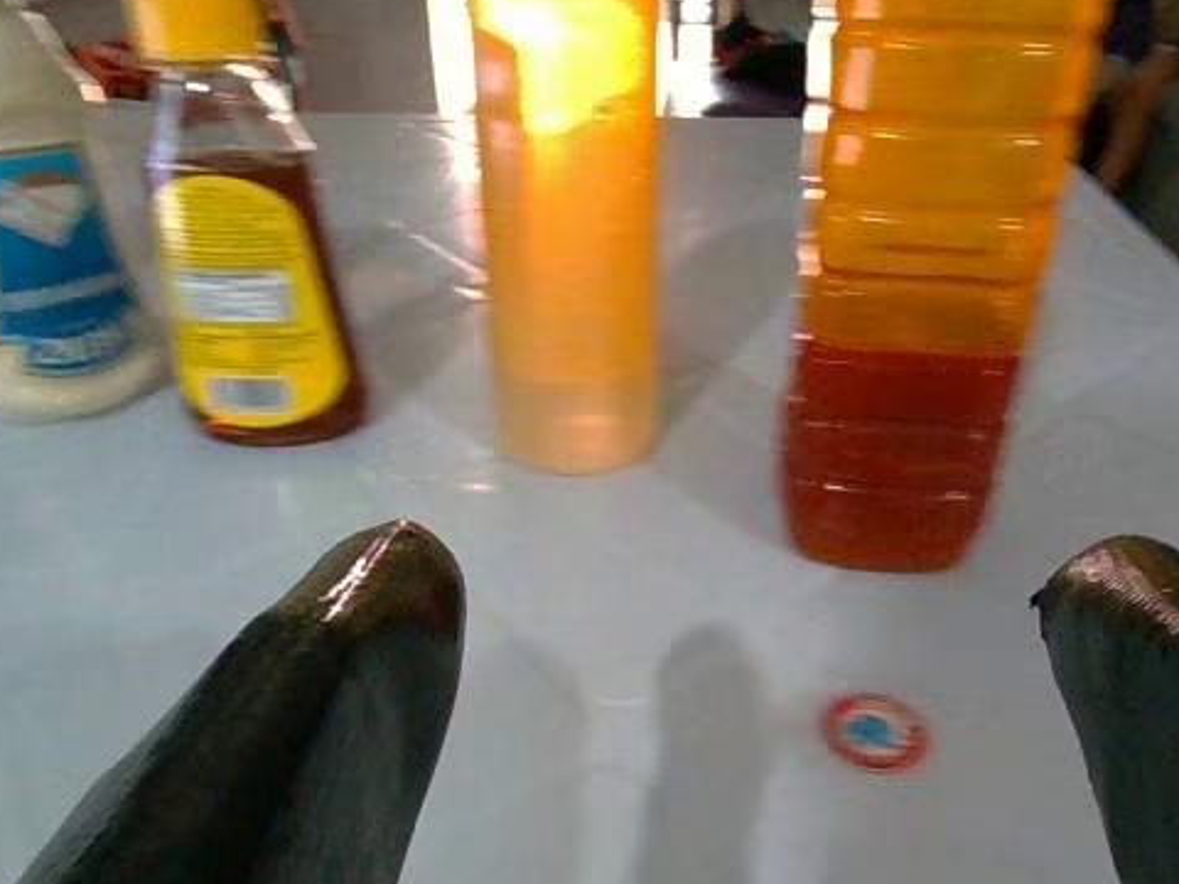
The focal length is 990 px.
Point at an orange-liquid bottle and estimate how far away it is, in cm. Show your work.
Pixel: (941, 236)
Endpoints: (807, 227), (1047, 268)
Size in the image = √((1047 − 807)² + (268 − 227)²) = 243 px
Real size ≈ 5.4 cm
Depth = focal length × real size / size in the image = 990 × 5.4 / 243 = 22.0 cm
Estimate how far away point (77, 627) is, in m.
0.228
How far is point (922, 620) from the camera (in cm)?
23.8
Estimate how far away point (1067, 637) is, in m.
0.097
